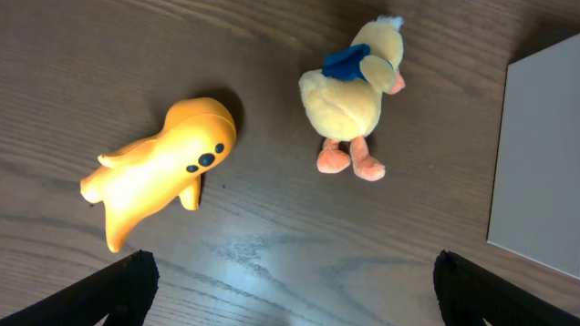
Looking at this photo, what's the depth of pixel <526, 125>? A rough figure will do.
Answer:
About 28 centimeters from the camera.
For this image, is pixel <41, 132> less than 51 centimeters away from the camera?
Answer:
yep
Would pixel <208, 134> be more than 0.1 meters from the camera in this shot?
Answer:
yep
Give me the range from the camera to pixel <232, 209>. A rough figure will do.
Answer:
Roughly 30 centimeters.
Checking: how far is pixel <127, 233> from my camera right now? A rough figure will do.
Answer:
The camera is 25 centimeters from pixel <127, 233>.
